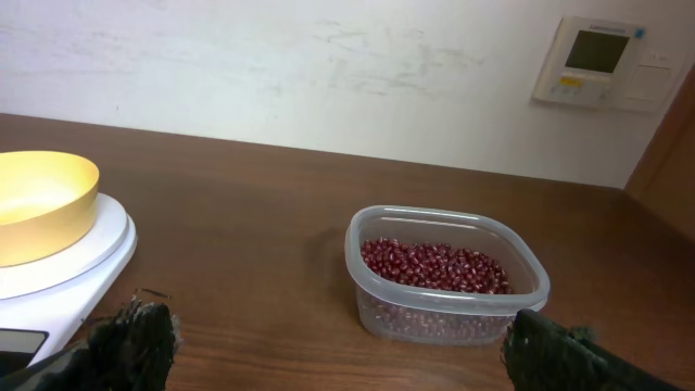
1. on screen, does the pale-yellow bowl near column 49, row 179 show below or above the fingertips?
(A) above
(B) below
A
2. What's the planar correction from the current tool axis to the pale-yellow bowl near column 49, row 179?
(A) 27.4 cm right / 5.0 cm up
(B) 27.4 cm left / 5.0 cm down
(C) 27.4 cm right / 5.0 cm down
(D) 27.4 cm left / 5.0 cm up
B
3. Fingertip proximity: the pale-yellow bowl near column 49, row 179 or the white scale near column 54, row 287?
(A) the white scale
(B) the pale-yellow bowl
A
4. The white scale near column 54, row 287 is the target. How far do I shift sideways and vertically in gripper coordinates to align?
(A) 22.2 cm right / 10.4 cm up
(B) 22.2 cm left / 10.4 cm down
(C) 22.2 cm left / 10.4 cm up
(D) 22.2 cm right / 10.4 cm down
B
